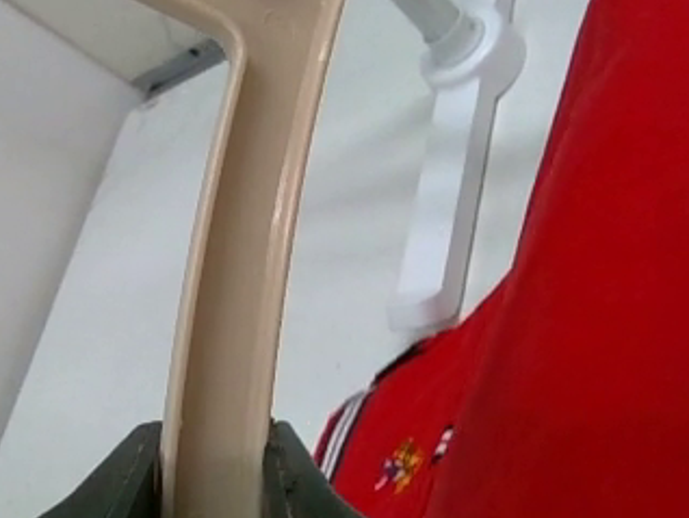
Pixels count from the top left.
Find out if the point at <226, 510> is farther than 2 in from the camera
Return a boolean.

true

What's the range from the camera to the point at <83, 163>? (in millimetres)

That's 939 mm.

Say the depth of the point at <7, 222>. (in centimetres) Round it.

87 cm or so.

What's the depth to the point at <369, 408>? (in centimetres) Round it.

41 cm.

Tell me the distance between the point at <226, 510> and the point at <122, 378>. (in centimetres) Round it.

approx 59 cm

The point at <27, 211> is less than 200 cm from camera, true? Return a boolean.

true

